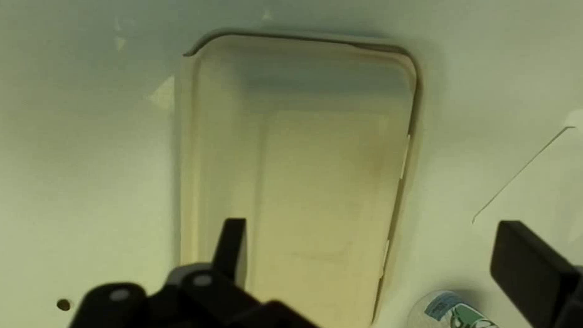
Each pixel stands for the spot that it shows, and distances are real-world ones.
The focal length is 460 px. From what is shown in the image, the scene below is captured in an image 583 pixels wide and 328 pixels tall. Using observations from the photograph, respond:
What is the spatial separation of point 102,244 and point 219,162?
0.13 meters

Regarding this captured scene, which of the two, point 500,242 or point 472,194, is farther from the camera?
point 472,194

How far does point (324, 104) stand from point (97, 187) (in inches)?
6.70

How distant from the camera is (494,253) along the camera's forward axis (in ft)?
0.52

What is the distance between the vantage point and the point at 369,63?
0.921ft

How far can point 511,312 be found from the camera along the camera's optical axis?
481mm

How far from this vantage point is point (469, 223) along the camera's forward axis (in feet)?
1.38

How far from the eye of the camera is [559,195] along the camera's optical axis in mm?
438

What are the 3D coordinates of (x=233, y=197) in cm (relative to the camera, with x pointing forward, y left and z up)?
(26.6, 3.4, -2.0)

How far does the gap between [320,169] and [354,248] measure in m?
0.07

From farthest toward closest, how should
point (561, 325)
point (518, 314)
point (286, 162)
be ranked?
point (518, 314)
point (286, 162)
point (561, 325)

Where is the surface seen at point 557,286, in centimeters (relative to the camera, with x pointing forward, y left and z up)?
(12.5, -7.2, -3.3)

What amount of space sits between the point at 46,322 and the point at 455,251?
1.151 feet

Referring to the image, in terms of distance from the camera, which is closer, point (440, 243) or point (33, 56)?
point (33, 56)

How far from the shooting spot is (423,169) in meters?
0.39

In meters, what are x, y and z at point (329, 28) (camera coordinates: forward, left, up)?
(0.322, -0.026, 0.093)

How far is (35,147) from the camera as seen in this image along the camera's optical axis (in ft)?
0.97

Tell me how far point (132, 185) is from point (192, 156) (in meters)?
0.07

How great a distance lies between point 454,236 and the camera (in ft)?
1.38

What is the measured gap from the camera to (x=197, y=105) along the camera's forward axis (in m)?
0.26

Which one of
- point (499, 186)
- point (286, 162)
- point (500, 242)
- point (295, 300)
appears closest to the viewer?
point (500, 242)

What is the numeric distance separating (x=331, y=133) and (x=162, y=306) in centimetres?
17.2

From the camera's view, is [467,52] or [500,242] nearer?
[500,242]
